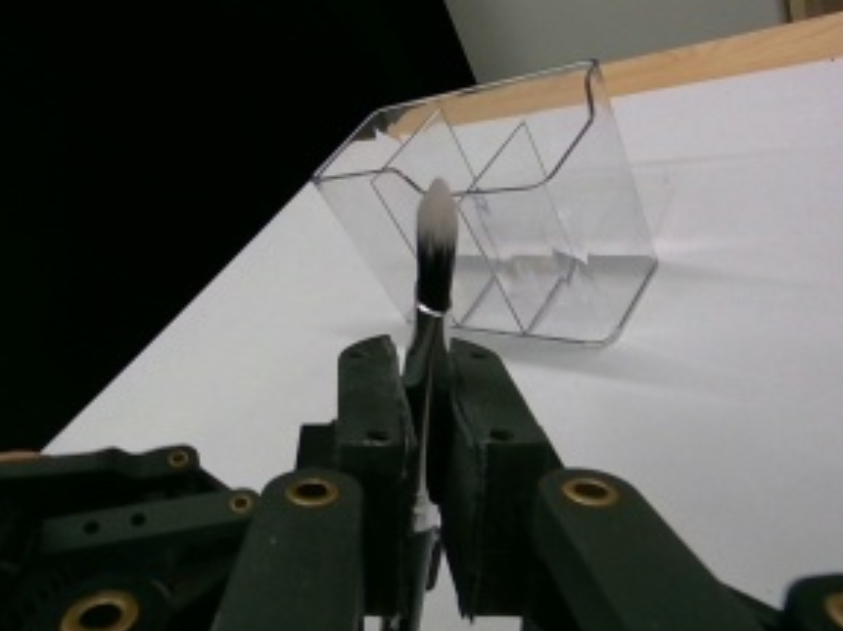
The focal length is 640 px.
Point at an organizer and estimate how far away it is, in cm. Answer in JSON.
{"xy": [515, 139], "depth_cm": 27.9}
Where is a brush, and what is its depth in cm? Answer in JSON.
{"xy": [424, 374], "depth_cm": 9.4}
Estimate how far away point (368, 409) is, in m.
0.088
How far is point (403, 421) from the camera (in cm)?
8.4
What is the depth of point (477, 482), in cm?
7.9
